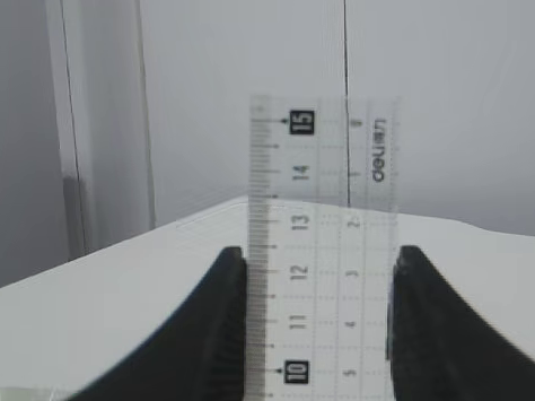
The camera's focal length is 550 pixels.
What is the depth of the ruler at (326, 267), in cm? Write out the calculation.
True span ~ 2.7 cm
Edge pixels: (248, 267), (391, 267)
Span in pixels = 391 - 248 = 143 px
Depth = focal length * true span / span in pixels = 550 * 2.7 / 143 = 10.4 cm
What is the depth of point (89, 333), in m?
0.530
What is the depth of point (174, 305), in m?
0.583
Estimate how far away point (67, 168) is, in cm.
139.7
